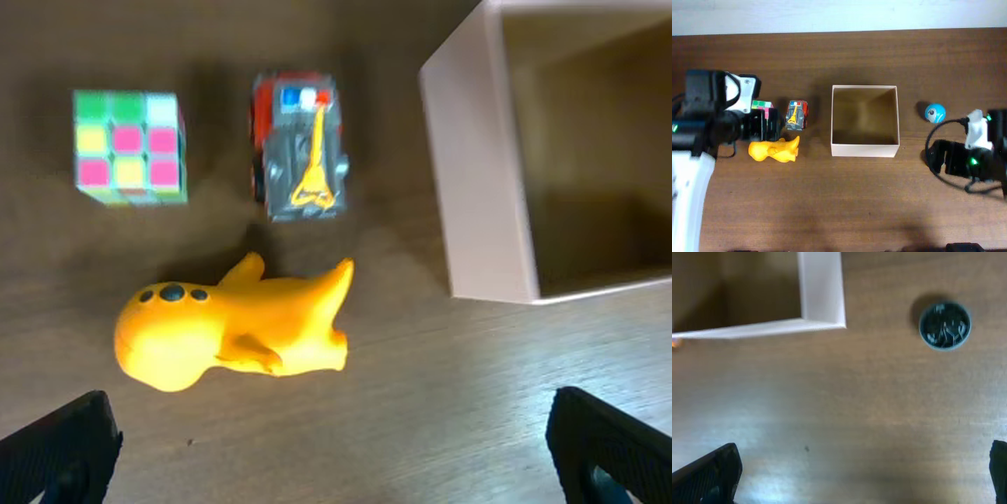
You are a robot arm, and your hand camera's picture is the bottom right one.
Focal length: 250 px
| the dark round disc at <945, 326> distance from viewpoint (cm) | 25.8 |
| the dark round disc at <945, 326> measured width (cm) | 5.3 |
